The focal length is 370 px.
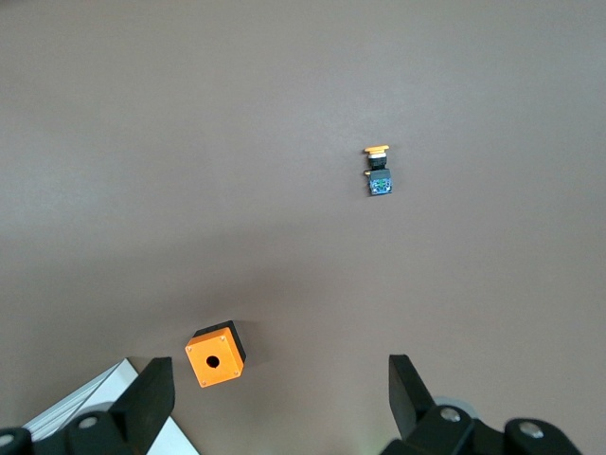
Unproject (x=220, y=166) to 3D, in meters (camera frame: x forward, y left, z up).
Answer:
(0.617, 0.143, 0.105)

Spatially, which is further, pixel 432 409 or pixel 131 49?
pixel 131 49

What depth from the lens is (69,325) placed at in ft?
2.175

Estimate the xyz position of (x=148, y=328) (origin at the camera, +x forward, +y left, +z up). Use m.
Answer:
(0.662, 0.285, -0.181)

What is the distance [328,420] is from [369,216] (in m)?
0.392

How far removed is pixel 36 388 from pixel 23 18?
0.645 m

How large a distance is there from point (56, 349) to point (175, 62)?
21.96 inches

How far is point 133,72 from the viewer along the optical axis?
594 mm

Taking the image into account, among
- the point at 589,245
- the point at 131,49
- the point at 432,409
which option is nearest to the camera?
the point at 432,409

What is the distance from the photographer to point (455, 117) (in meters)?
0.599

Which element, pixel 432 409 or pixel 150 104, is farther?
pixel 150 104

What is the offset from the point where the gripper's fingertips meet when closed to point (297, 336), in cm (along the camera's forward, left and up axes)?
(49.8, 0.3, -13.5)

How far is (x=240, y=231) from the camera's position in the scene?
63.3 centimetres

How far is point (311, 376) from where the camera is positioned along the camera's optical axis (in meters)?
0.674

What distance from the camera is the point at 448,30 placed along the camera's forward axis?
579mm

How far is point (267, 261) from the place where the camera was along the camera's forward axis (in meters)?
0.641

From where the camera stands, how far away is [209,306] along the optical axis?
0.655 meters

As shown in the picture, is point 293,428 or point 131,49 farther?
point 293,428

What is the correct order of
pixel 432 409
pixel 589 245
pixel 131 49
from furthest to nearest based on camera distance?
pixel 589 245 > pixel 131 49 > pixel 432 409

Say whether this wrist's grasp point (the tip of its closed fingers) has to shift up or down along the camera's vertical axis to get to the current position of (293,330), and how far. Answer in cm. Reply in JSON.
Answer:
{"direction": "down", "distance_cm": 12.3}

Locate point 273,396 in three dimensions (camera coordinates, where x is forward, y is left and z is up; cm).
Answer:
(68.1, 6.0, -31.3)

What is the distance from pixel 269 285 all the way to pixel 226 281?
7.6 cm

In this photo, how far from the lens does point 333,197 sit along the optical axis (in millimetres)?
622

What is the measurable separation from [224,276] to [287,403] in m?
0.268

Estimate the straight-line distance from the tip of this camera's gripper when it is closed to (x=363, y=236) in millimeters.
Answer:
483

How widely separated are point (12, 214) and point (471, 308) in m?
0.823

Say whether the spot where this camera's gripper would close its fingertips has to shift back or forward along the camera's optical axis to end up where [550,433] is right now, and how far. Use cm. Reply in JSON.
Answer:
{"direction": "back", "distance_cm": 7.2}
